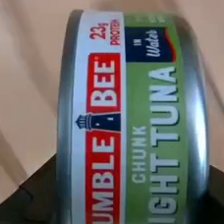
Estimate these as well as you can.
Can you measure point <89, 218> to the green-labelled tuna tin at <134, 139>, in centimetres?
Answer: about 2.1 cm
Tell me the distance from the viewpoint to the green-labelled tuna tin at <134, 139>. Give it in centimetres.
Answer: about 7.0 cm
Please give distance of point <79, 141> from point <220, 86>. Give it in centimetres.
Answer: about 13.0 cm
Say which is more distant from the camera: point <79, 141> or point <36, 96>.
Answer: point <36, 96>
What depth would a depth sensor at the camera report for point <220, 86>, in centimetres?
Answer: about 18.0 cm
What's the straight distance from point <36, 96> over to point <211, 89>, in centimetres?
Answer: about 10.1 cm
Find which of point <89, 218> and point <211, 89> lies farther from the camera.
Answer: point <211, 89>
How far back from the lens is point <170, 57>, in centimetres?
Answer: about 7.6 cm
